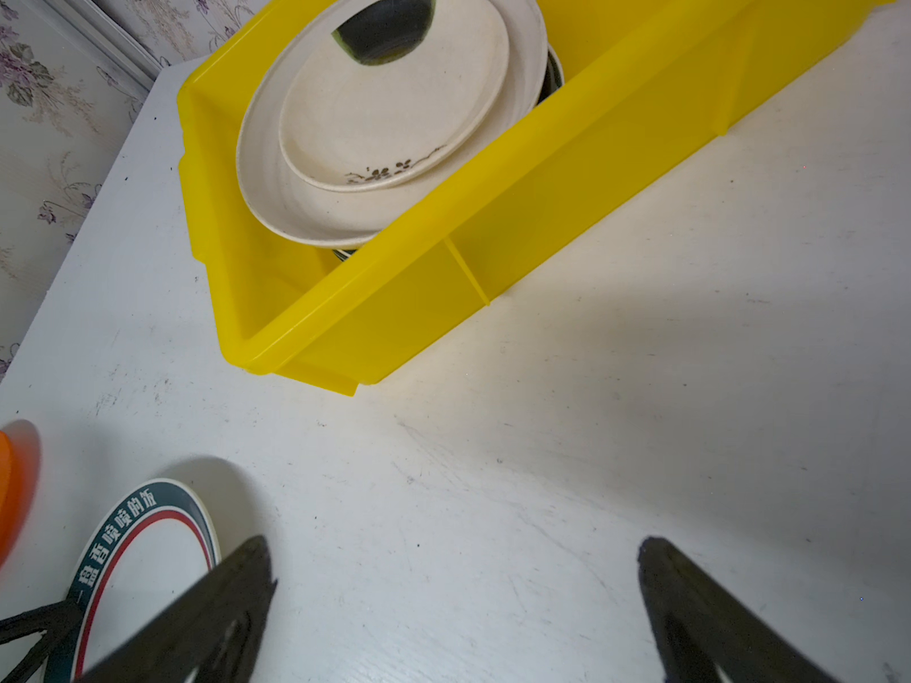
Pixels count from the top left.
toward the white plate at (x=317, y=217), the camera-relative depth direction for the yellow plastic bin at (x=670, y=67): farther
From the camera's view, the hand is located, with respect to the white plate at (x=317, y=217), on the right.
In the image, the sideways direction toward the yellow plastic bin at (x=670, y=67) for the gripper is right.
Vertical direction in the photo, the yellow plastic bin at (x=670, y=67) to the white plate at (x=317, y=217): down.
